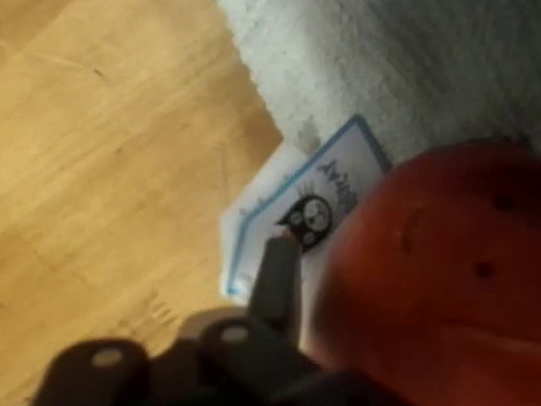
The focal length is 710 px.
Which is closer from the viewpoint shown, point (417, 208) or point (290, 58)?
point (417, 208)

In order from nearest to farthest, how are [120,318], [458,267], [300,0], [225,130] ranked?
[458,267], [300,0], [225,130], [120,318]

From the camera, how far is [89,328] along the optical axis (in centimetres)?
24.5

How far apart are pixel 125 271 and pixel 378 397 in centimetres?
15.3

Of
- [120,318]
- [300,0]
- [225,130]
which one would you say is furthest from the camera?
[120,318]

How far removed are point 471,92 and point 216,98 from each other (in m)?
0.075

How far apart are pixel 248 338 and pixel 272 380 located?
0.042 ft

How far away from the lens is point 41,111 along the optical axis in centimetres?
21.6

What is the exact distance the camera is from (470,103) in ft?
0.542

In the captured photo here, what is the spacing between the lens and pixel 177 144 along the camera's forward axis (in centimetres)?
21.2

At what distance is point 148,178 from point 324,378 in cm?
13.2

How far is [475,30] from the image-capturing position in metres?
0.156

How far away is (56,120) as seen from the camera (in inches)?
8.51

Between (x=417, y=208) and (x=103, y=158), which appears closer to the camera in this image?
(x=417, y=208)

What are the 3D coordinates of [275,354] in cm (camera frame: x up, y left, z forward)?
(-2.3, -0.1, 11.2)

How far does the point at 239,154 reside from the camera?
0.210 metres

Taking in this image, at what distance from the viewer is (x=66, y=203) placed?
0.745ft

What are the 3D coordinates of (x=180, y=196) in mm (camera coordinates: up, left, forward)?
(2, 26, 219)

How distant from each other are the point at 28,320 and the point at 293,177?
11.9 centimetres

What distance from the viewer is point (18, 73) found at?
0.696ft

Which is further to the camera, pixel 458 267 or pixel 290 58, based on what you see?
pixel 290 58

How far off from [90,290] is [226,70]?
0.087 metres

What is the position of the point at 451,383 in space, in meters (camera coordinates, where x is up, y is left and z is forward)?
(-0.033, -0.033, 0.130)
